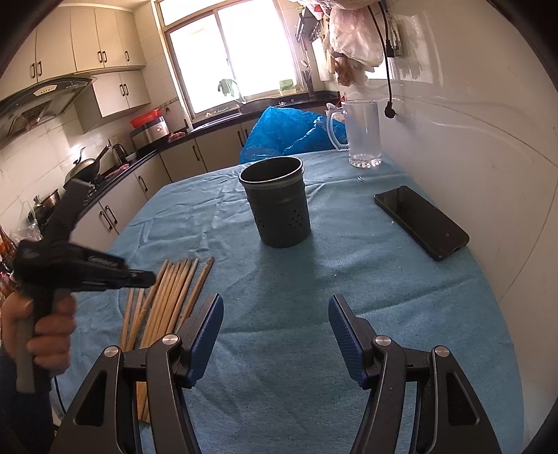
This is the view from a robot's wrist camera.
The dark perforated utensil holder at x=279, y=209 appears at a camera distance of 252 millimeters.
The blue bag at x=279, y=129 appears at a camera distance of 757 millimeters.
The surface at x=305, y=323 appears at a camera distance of 198 millimeters.
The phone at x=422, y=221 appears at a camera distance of 250 millimeters.
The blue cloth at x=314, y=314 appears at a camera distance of 204 millimeters.
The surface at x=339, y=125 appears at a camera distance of 684 millimeters.
